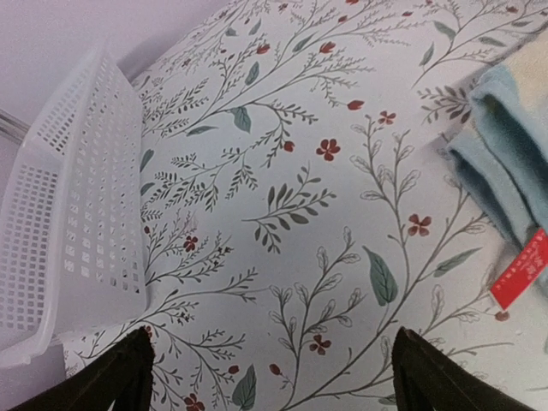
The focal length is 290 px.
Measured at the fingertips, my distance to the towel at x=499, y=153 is 14.1 cm.
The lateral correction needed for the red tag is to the right.
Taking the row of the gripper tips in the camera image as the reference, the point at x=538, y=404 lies below it.
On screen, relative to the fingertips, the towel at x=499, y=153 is higher.
